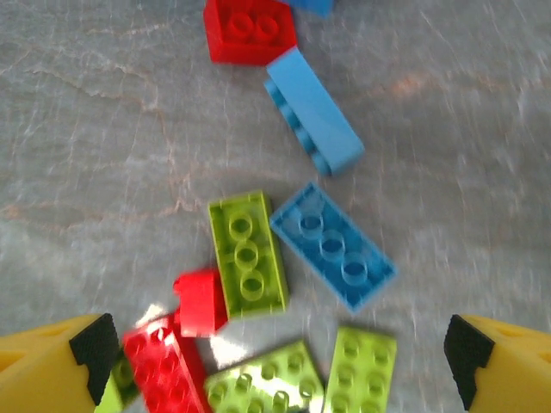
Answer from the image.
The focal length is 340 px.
measured depth of the small red brick at [200, 301] (millimeters): 174
lens-to-lime brick at [248, 251] distance (millimeters): 184
depth reading for the spot at pixel [126, 343] (millimeters): 190
the blue plate at [333, 245] depth estimate (millimeters): 175
depth at the spot at pixel [85, 14] (millimeters): 229
